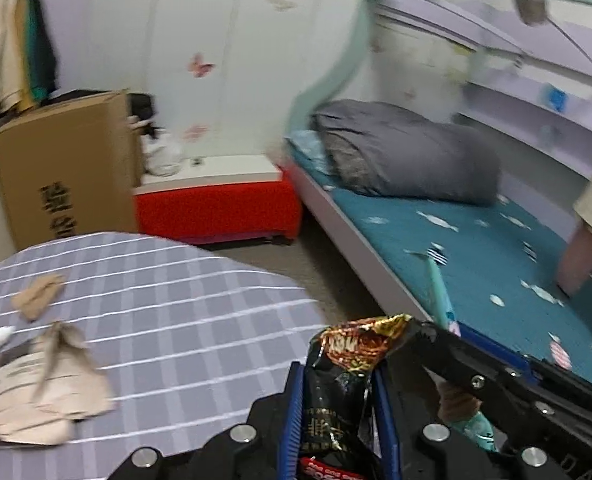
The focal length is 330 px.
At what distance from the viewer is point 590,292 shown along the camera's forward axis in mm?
918

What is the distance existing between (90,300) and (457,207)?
58.27 inches

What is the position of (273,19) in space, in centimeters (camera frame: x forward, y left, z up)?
(139.3, 15.2, 113.5)

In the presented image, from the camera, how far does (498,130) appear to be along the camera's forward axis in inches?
68.03

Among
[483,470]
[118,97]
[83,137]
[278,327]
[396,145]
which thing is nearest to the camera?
[483,470]

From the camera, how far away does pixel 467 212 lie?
1.374 metres

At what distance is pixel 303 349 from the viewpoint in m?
0.276

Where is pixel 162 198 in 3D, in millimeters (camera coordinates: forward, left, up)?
(1363, 592, 198)

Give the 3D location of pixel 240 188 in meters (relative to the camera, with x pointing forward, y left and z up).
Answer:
(1.477, 0.257, 0.240)

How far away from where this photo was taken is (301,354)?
0.886 feet

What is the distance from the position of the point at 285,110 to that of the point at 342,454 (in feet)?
5.869

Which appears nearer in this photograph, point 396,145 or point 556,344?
point 556,344

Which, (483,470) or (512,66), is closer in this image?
(483,470)

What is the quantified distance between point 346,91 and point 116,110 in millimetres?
1254

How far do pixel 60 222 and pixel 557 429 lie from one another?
1.219 metres

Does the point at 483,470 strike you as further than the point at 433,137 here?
No

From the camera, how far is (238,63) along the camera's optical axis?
4.853 feet

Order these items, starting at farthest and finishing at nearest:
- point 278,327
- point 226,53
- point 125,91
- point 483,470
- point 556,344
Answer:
point 226,53 > point 125,91 > point 556,344 > point 278,327 > point 483,470

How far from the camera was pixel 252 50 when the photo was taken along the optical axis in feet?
4.793

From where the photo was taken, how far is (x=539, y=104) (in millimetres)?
1306

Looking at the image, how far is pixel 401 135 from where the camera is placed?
1.340m

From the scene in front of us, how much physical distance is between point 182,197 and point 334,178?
0.678 metres

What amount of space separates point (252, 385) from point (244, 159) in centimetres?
156.1
